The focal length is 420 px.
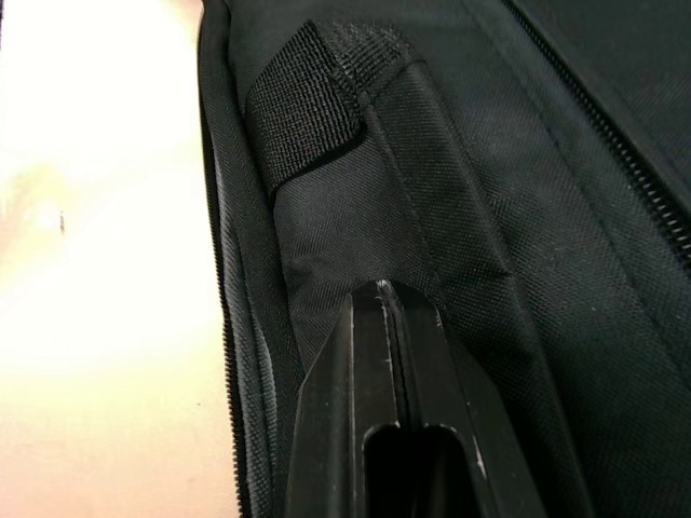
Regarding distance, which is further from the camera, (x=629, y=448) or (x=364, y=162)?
(x=364, y=162)

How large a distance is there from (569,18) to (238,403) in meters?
0.129

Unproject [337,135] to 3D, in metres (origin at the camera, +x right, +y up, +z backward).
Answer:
(-0.002, 0.033, -0.114)

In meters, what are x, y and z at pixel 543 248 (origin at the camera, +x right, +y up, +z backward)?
(0.040, 0.002, -0.085)

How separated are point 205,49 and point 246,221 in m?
0.079

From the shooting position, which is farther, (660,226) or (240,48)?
(240,48)

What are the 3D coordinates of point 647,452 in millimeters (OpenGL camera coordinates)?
(52, -34, -72)

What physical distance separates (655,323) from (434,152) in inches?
2.19

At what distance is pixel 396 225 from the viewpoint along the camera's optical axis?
4.08 inches

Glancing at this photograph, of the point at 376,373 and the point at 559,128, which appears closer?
the point at 376,373

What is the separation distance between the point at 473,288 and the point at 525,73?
5.8cm

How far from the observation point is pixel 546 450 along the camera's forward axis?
7.6 centimetres

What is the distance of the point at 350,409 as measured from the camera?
0.201 ft

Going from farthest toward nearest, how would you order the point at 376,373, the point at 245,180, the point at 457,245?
the point at 245,180
the point at 457,245
the point at 376,373

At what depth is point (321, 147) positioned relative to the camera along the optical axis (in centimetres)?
11.7

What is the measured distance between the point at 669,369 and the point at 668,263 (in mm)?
19

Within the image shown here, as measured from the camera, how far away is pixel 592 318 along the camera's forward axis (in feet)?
0.257

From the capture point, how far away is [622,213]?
8.5cm

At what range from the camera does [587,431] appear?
7.6 cm

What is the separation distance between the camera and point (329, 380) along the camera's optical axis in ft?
0.219

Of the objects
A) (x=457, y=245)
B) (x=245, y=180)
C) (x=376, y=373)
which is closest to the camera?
(x=376, y=373)

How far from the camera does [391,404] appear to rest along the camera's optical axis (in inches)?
2.42

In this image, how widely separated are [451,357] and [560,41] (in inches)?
3.41
